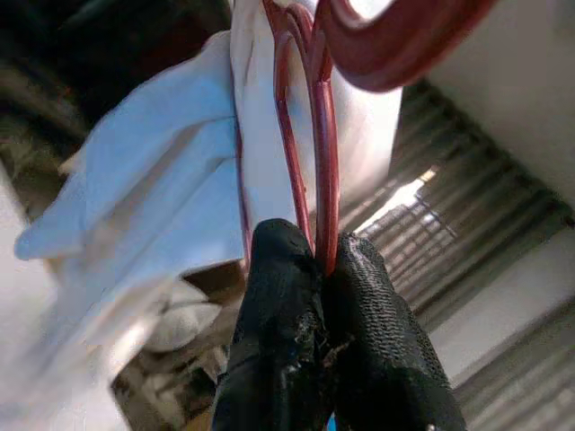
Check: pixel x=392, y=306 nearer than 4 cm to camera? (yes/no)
no
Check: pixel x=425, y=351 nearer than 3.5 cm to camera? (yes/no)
no
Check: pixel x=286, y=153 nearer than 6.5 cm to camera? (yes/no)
no
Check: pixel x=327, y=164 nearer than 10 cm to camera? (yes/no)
yes
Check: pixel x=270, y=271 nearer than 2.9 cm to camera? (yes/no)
no
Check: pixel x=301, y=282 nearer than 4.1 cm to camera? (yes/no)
no
